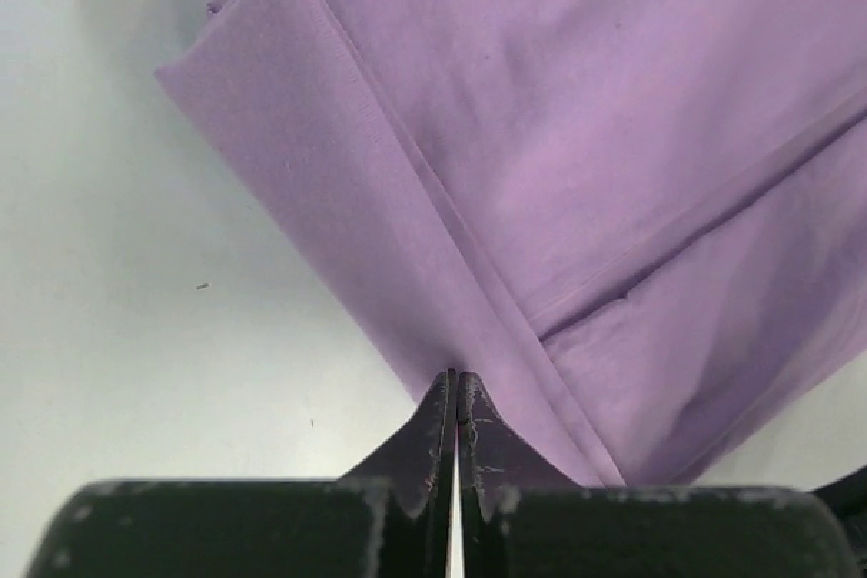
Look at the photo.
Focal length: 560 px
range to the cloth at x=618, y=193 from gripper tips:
88 mm
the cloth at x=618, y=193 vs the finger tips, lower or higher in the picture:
higher
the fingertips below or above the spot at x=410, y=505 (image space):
above
